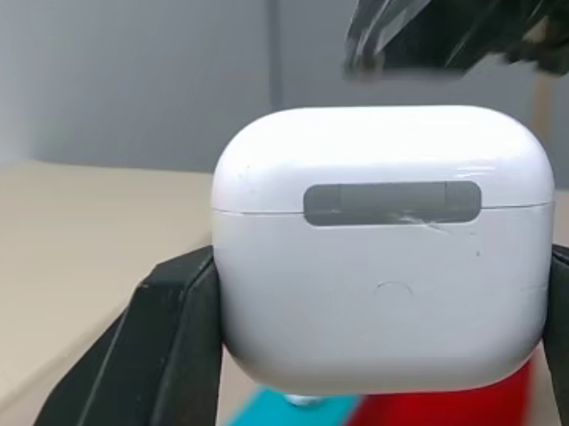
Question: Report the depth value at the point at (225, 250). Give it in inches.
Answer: Relative to the camera, the point at (225, 250) sits at a depth of 3.5 inches.

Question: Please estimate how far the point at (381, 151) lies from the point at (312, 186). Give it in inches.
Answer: The estimated distance from the point at (312, 186) to the point at (381, 151) is 0.4 inches.

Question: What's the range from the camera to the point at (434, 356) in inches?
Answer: The point at (434, 356) lies at roughly 3.4 inches from the camera.

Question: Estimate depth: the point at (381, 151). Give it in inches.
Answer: The range from the camera to the point at (381, 151) is 3.4 inches.

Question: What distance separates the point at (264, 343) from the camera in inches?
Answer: The distance from the camera to the point at (264, 343) is 3.5 inches.

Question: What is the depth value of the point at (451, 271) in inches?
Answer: The camera sees the point at (451, 271) at a depth of 3.4 inches.

